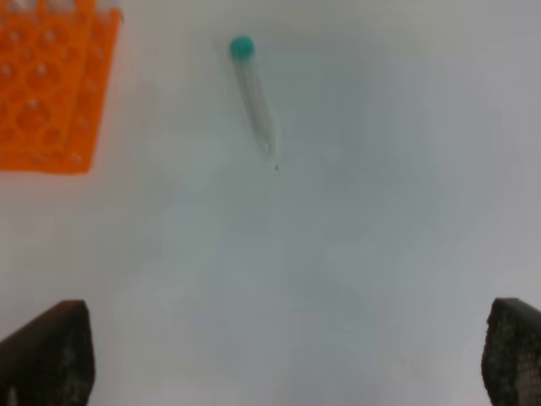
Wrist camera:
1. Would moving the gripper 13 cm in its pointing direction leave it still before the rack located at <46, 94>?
yes
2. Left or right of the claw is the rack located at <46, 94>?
left
